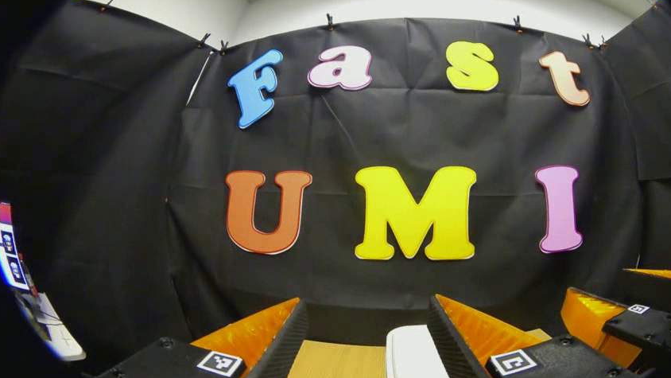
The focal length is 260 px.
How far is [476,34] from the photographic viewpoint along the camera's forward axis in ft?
2.35

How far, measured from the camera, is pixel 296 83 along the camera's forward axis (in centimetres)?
86.4

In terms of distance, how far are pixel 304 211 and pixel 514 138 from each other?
72.2 centimetres

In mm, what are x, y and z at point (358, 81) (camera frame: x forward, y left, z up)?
(817, -69, 425)

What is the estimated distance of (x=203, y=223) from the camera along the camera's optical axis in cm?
87.4

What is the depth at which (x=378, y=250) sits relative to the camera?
0.72 m

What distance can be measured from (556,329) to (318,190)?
3.208ft

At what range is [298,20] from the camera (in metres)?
0.97

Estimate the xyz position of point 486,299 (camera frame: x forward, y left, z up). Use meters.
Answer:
(0.598, -0.436, -0.380)

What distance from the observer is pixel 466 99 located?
0.71 meters

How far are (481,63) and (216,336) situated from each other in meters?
1.03

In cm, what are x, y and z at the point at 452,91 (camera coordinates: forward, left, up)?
(72.6, -37.6, 37.3)

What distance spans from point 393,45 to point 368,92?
10.13 inches

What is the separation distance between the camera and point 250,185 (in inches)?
33.60

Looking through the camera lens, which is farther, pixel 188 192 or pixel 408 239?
pixel 188 192

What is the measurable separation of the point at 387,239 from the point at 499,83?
724 mm

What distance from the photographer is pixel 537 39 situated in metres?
0.60

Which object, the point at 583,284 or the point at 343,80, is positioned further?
the point at 343,80

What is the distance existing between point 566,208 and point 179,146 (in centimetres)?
137.9

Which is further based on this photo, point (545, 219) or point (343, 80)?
point (343, 80)

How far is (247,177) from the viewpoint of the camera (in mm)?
857
